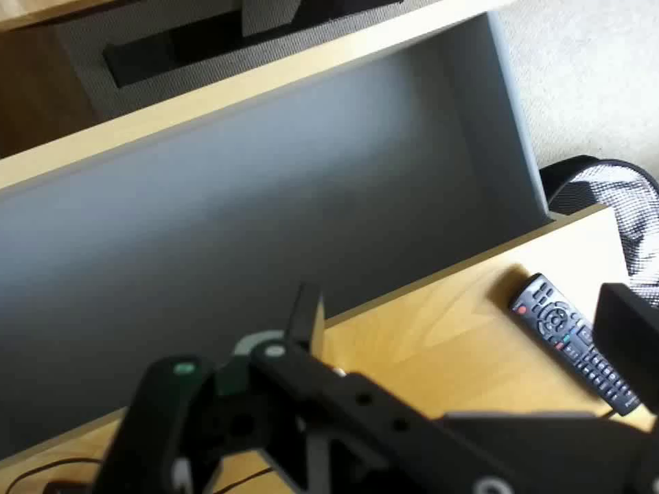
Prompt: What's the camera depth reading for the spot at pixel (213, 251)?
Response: 71.0cm

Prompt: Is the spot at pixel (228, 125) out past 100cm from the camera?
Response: nope

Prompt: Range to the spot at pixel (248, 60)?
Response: 105.8cm

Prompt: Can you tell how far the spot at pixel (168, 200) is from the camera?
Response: 68.6cm

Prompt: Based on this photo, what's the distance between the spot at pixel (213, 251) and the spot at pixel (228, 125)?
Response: 17.2cm

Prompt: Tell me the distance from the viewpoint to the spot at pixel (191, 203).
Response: 69.1cm

